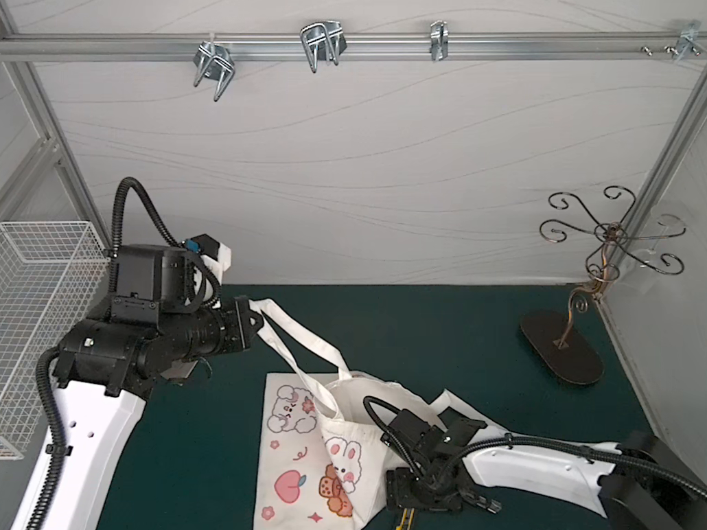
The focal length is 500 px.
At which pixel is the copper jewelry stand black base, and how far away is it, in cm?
(546, 333), 111.1 cm
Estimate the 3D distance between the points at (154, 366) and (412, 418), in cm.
40.5
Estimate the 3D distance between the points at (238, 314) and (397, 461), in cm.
32.3
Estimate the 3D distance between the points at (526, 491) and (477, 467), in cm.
6.0
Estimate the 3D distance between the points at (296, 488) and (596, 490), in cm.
55.0
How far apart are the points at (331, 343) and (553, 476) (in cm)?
38.9
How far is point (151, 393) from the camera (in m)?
0.483
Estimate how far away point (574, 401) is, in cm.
103.4
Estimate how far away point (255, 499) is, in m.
0.895
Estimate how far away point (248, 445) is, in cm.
96.0
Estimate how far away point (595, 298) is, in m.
1.254
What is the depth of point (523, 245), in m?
1.188
